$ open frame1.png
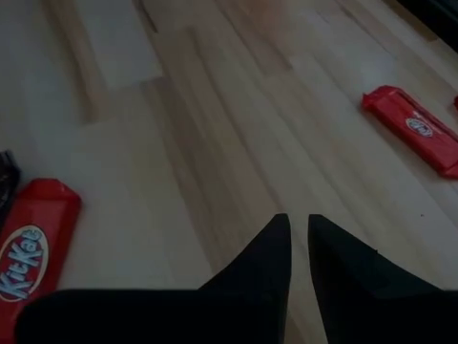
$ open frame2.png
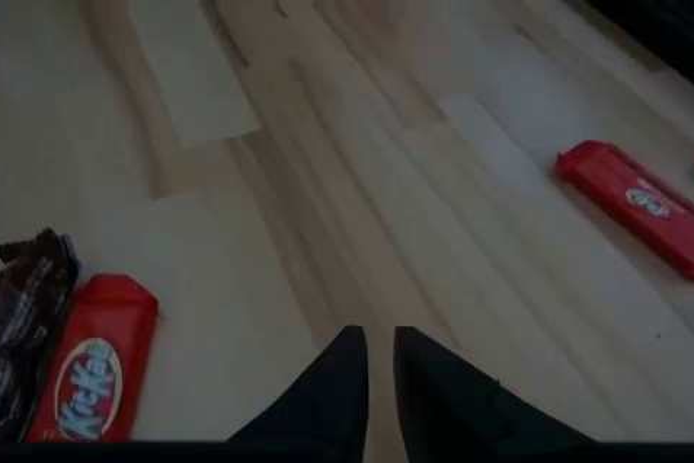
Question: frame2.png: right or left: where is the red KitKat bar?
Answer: right

